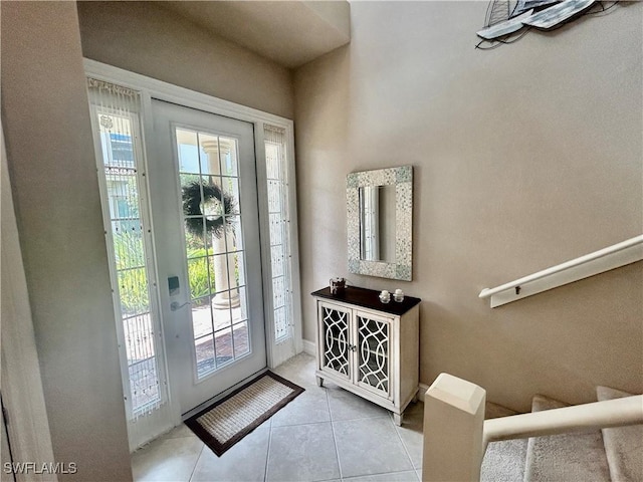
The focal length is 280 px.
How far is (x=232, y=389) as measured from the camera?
2309 millimetres

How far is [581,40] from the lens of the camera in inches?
55.5

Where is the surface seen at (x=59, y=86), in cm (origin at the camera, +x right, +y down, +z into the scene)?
(-90, -53, 95)

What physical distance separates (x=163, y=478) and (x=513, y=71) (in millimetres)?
3072

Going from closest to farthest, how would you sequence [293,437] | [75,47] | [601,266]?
[75,47], [601,266], [293,437]

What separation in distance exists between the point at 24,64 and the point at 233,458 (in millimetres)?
2080

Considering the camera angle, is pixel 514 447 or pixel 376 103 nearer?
pixel 514 447

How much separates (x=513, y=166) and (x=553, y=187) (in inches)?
9.1

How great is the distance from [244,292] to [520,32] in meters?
2.54

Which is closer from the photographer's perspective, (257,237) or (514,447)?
(514,447)

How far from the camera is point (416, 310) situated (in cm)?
203

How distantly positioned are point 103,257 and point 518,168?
84.2 inches

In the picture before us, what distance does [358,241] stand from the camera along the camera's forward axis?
2.31 m

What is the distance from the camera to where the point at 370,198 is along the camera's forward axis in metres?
2.21

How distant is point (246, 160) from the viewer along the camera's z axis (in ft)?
7.50

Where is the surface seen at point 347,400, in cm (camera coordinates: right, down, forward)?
(20, 125, 215)

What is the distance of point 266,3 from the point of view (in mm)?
1748

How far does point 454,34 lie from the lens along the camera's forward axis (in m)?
1.76

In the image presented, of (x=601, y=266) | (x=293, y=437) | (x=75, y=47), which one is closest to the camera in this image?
(x=75, y=47)

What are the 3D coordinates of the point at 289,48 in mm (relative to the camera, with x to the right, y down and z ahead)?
(-259, -1575, 2254)

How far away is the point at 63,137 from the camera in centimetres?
96

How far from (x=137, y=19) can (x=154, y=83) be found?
1.17 feet
